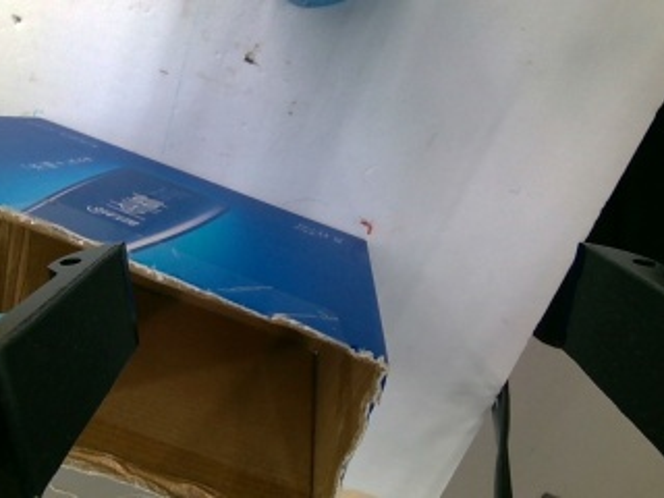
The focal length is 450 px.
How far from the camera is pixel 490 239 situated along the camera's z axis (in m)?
0.319

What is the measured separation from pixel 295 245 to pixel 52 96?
0.204 meters

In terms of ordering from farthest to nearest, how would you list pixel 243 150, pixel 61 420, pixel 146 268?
pixel 243 150 → pixel 146 268 → pixel 61 420

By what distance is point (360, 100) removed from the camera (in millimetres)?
293

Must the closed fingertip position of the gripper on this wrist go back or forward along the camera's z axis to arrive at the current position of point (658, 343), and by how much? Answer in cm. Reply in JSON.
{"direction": "back", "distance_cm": 3.5}

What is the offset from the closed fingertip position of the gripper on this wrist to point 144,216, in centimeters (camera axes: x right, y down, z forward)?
(-8.8, -2.1, 8.3)

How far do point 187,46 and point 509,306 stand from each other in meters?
0.284

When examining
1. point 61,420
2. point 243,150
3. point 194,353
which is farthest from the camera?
point 243,150

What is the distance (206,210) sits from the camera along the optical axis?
24.1cm

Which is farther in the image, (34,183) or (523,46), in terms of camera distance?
(523,46)

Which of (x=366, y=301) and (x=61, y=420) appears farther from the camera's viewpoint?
(x=366, y=301)

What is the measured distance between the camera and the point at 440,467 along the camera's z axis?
0.372 m

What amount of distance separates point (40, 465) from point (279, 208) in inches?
9.92

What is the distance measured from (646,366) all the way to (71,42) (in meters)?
0.341

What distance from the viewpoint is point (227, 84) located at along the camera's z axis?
0.953 feet

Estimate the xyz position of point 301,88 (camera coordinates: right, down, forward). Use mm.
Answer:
(-20, -105, 291)

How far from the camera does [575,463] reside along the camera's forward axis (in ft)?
3.347

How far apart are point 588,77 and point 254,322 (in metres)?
0.277

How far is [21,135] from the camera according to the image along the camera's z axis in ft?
0.780

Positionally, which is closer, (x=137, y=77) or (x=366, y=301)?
(x=366, y=301)

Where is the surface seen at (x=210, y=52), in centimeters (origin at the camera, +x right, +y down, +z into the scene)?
(-7.9, -12.7, 28.5)

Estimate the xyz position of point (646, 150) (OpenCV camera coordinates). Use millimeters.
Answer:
(259, -82, 384)

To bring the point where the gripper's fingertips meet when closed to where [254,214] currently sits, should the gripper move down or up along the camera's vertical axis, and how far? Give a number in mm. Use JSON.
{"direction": "up", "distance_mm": 27}

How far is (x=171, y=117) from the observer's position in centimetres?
29.6

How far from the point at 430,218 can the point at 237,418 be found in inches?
7.07

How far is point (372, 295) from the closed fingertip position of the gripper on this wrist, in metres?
0.109

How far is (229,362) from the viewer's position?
285mm
